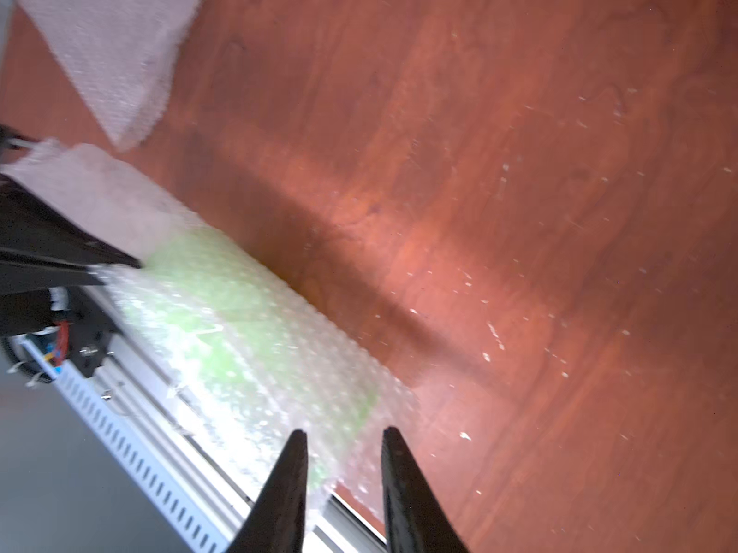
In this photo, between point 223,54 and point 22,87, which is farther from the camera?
point 22,87

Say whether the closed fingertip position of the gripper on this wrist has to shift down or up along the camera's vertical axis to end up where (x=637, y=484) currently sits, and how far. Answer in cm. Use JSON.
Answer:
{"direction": "down", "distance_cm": 6.8}

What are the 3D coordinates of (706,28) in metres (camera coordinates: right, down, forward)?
(0.184, -0.127, 0.182)

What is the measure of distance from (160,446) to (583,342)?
384 millimetres

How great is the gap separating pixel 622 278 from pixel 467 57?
0.164 meters

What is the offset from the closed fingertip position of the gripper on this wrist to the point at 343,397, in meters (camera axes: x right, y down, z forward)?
(-0.009, 0.015, 0.082)

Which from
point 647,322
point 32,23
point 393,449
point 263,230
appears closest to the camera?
point 393,449

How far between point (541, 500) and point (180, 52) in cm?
44.0

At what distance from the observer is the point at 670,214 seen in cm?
19.0

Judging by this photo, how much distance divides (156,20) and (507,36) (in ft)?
1.003

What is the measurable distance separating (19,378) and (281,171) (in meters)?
0.434

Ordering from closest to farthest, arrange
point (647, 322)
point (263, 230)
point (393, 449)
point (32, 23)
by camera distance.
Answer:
point (393, 449), point (647, 322), point (263, 230), point (32, 23)

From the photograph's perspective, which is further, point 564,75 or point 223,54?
point 223,54

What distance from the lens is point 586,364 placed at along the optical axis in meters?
0.205

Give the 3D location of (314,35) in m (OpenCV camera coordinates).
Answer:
(-0.043, -0.176, 0.238)

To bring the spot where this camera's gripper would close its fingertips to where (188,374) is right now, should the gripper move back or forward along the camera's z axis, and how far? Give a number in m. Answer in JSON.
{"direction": "forward", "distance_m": 0.062}

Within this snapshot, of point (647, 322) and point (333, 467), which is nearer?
point (333, 467)

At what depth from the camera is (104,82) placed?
29.0 centimetres

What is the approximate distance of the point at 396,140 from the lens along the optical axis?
8.92 inches

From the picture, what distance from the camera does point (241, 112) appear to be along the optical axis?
25.7cm

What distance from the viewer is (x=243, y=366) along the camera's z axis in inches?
6.29

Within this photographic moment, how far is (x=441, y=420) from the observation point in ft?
0.756

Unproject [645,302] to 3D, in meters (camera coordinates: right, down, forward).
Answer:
(0.163, 0.015, 0.195)

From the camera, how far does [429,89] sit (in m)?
0.219

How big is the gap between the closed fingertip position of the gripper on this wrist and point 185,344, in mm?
114

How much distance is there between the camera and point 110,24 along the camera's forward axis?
0.285 metres

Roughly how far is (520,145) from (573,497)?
215 mm
